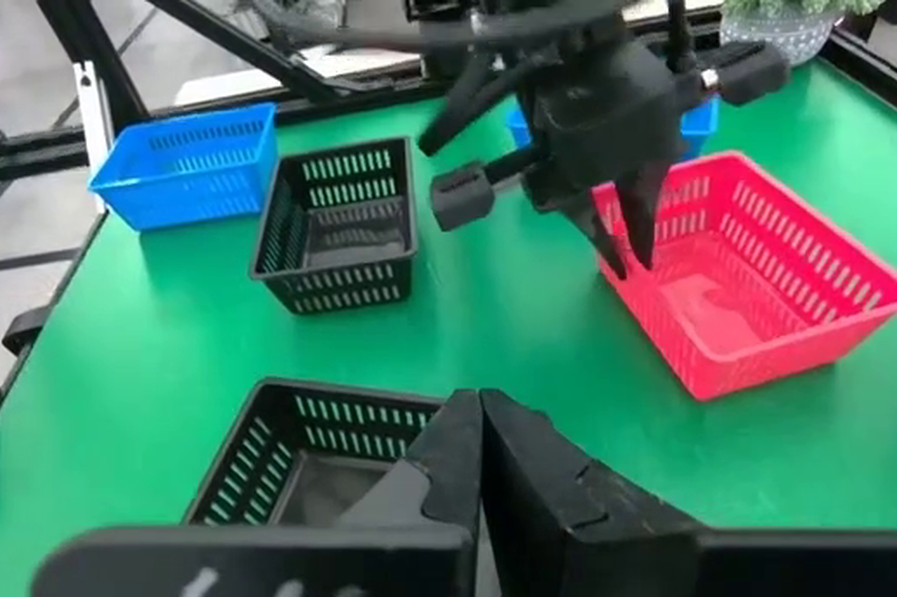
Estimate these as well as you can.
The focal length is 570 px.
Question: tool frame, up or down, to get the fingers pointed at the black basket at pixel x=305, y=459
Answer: Move the gripper down.

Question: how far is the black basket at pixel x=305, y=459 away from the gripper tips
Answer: Distance is 8.8 inches.

